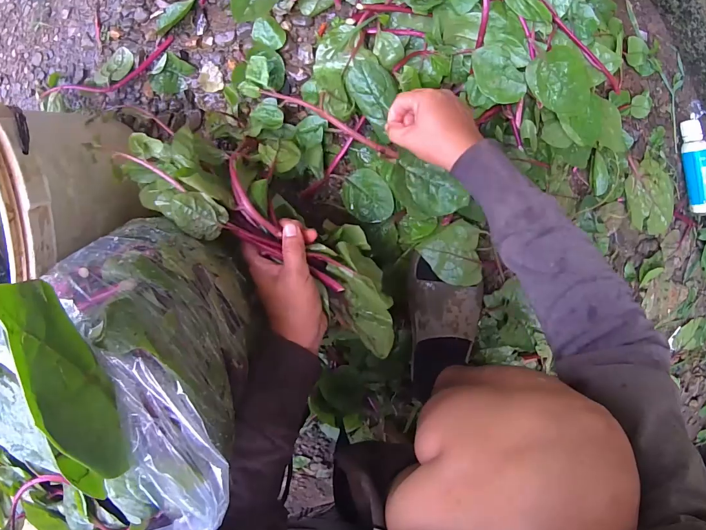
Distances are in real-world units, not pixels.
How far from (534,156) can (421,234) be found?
197mm

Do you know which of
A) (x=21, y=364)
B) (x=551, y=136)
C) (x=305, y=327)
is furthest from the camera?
(x=551, y=136)

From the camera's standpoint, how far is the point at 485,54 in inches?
15.95

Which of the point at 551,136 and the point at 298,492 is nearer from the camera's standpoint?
the point at 551,136

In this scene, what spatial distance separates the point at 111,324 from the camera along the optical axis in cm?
18.2

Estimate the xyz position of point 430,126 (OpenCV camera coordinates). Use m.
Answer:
(0.077, -0.134, 0.365)

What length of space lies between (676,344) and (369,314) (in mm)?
655

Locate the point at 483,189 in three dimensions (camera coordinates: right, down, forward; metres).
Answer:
(0.121, -0.068, 0.348)

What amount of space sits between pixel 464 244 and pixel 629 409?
1.130 feet

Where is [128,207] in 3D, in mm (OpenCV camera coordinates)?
(-299, -75, 467)

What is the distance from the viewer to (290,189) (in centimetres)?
54.2

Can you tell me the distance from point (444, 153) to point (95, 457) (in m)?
0.364

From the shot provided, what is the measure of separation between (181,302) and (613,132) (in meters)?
0.595

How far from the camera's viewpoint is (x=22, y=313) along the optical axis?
142 mm

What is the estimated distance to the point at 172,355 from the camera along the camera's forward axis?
0.207 m

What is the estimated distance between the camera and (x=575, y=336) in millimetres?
305

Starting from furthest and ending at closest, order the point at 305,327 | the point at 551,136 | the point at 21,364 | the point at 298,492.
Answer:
the point at 298,492 → the point at 551,136 → the point at 305,327 → the point at 21,364

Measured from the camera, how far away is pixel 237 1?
1.223ft

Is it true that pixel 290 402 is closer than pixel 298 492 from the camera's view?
Yes

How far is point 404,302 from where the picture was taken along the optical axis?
576 millimetres

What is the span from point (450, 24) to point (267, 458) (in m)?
0.506

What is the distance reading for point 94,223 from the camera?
404mm
